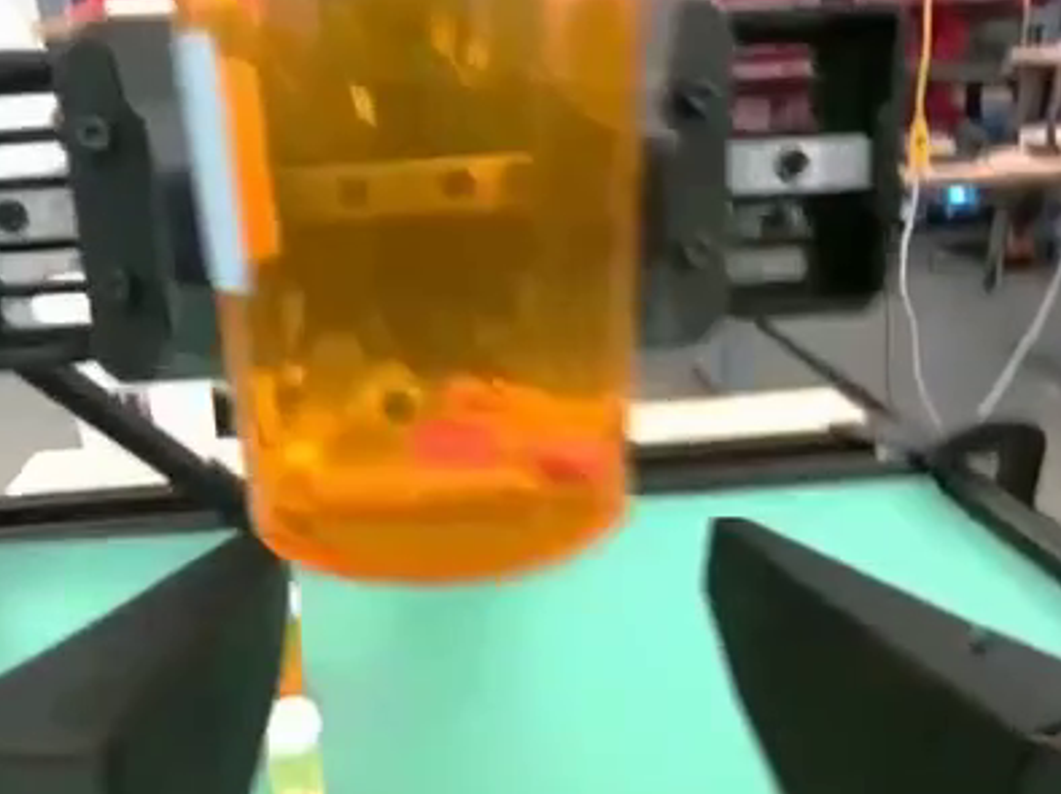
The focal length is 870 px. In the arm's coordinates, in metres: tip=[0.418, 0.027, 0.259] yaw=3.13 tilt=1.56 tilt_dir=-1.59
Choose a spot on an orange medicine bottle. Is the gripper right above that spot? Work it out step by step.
Orange medicine bottle: pixel (405, 44)
Going straight down, the gripper lands at: (497, 549)
Gap right in the image: about -0.006 m
Gap up in the image: about -0.004 m
Image right, in the arm's axes = (cos(yaw), sin(yaw)) = (cos(3.13), sin(3.13)) = (-1.000, 0.012)
Image up, in the arm's axes = (-sin(yaw), cos(yaw)) = (-0.012, -1.000)
Move = gap right * image right + gap up * image up = -0.006 * (-1.000, 0.012) + (-0.004) * (-0.012, -1.000) = (0.006, 0.004) m
Target = tip + move = (0.418, 0.027) + (0.006, 0.004) = (0.424, 0.031) m
Distance to move = sqrt(0.006^2 + 0.004^2) = 0.007 m
Lined up (within 0.02 m)? 0.007 < 0.02, so yes
